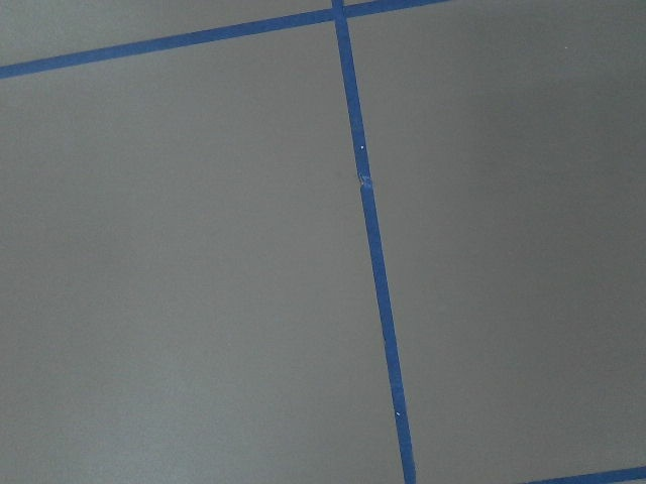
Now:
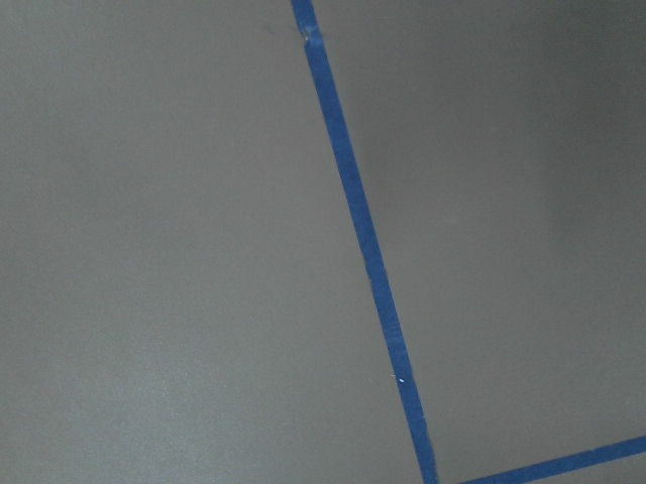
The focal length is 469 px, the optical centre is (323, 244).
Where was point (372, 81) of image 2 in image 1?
[400, 214]
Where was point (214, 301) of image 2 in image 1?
[279, 342]
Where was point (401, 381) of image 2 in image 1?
[397, 414]
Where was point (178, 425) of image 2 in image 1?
[240, 424]
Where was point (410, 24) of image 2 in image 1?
[428, 182]
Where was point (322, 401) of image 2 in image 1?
[341, 421]
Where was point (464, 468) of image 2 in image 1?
out of view
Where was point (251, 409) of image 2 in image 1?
[292, 420]
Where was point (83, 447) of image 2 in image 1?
[173, 431]
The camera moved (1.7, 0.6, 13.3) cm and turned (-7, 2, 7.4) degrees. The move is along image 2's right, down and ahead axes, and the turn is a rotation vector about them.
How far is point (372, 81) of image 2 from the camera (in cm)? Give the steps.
In image 1: (400, 214)
Lens distortion: small
With the camera's turn undone = (400, 214) rotated by (7, -2, -7.4) degrees = (376, 147)
Shift in y = 147 - 81 = 66 px
Pixels from centre = 147 - 244 = -97 px
Depth = (focal length * move down - pixels from centre * move ahead) / shift = (469 * 0.6 - (-97) * 13.3) / 66 = (281.4 - (-1290.1)) / 66 = 1571.5 / 66 = 23.8 cm
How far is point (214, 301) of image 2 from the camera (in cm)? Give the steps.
In image 1: (279, 342)
Lens distortion: small
With the camera's turn undone = (279, 342) rotated by (7, -2, -7.4) degrees = (273, 290)
Shift in x = 273 - 214 = 59 px
Pixels from centre = 273 - 323 = -50 px
Depth = (focal length * move right - pixels from centre * move ahead) / shift = (469 * 1.7 - (-50) * 13.3) / 59 = (797.3 - (-665)) / 59 = 1462.3 / 59 = 24.8 cm
